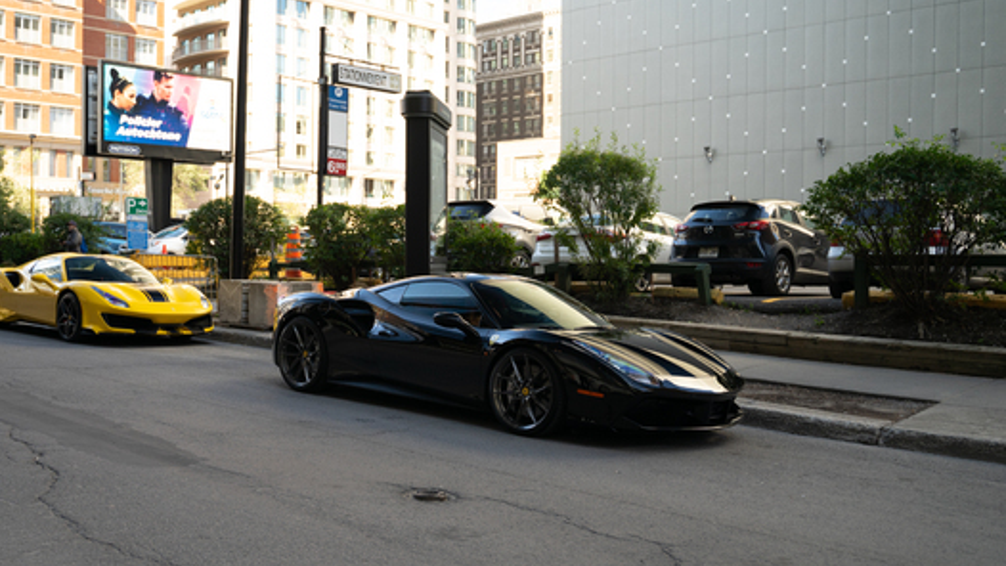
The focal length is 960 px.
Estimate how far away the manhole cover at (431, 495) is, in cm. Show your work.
Endpoints: (411, 495), (450, 495)
Physical size ~ 23.2 cm
Size in the image = 450 - 411 = 39 px
Distance from the camera = focal length * physical size / size in the image = 960 * 23.2 / 39 = 571.1 cm
